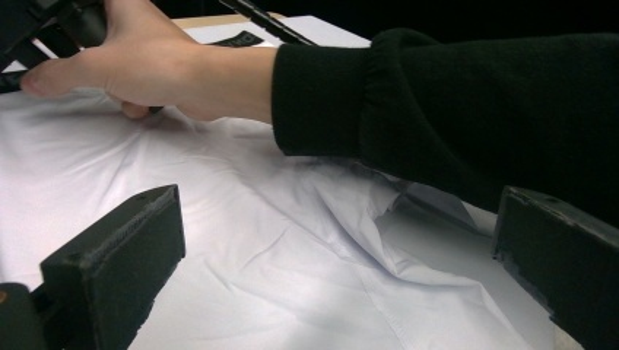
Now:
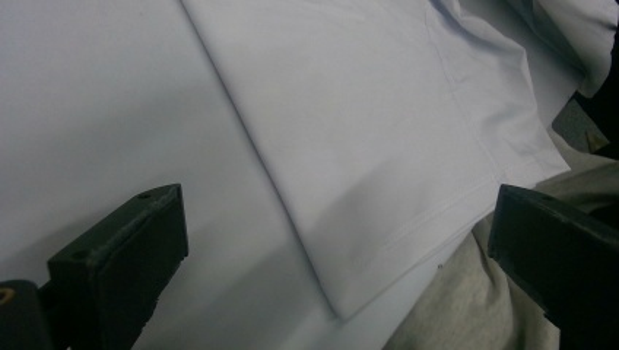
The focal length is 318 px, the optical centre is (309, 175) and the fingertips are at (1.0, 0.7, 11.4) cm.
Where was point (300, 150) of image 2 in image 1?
out of view
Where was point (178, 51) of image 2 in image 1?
out of view
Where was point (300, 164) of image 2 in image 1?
out of view
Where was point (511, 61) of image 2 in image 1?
[474, 298]
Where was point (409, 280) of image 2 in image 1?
out of view
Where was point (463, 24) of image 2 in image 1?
[405, 278]
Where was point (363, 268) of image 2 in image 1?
out of view
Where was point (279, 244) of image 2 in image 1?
out of view
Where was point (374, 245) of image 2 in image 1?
out of view
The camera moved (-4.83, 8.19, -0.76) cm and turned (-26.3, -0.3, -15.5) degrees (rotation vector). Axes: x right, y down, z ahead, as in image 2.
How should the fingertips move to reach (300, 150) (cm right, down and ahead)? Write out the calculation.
Same point in image 1: out of view, so can't triangulate
Depth ≈ 13.7 cm
Right of the camera = (x − centre x) × depth / focal length = (300 − 309) × 13.7 / 318 = -0.4 cm
Down from the camera = (y − centre y) × depth / focal length = (150 − 175) × 13.7 / 318 = -1.1 cm
From the fingertips = (right, down, depth) − fingertips = (-0.4, -1.1, 13.7) − (1.0, 0.7, 11.4) = (-1.4, -1.8, 2.3) cm
Between the fingers? no
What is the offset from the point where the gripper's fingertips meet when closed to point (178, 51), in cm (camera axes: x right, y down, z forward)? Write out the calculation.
Same point in image 1: out of view, so can't triangulate
Depth ≈ 13.1 cm
Right of the camera = (x − centre x) × depth / focal length = (178 − 309) × 13.1 / 318 = -5.4 cm
Down from the camera = (y − centre y) × depth / focal length = (51 − 175) × 13.1 / 318 = -5.1 cm
From the fingertips = (right, down, depth) − fingertips = (-5.4, -5.1, 13.1) − (1.0, 0.7, 11.4) = (-6.4, -5.8, 1.7) cm
Between the fingers? no
